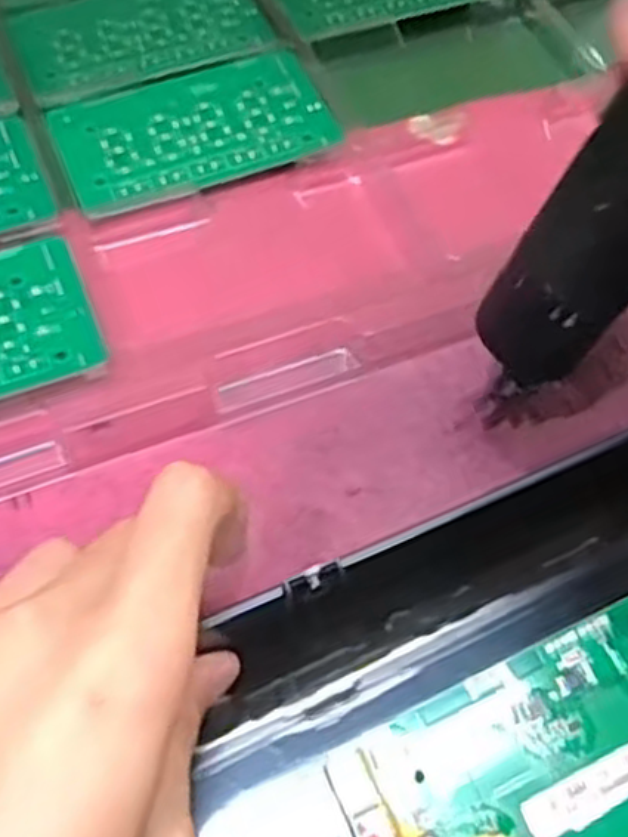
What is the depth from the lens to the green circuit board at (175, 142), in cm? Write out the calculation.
Edges: (62, 167), (322, 98)
True span across the line of sight ≈ 10.9 cm
Span in the image = √((322 - 62)² + (167 - 98)²) = 269 px
Focal length ≈ 1000 px
Depth = focal length · true span / span in the image = 1000 · 10.9 / 269 = 40.5 cm
